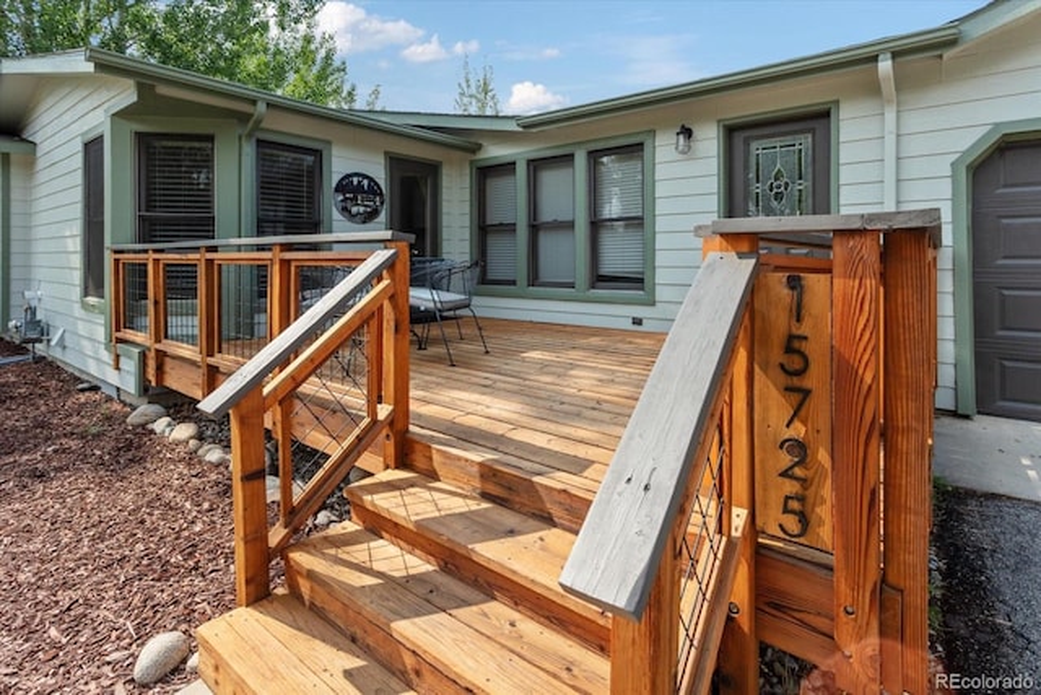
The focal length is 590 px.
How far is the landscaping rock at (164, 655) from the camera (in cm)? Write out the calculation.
Opposite edges: (134, 681), (183, 633)
Physical size ≈ 26.4 cm
Size in the image = sqrt((183 - 134)^2 + (681 - 633)^2) = 69 px
Distance from the camera = focal length * physical size / size in the image = 590 * 26.4 / 69 = 225.7 cm
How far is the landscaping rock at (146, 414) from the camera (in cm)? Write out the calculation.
Opposite edges: (125, 422), (165, 408)
Physical size ≈ 35.4 cm
Size in the image = sqrt((165 - 125)^2 + (422 - 408)^2) = 42 px
Distance from the camera = focal length * physical size / size in the image = 590 * 35.4 / 42 = 497.3 cm
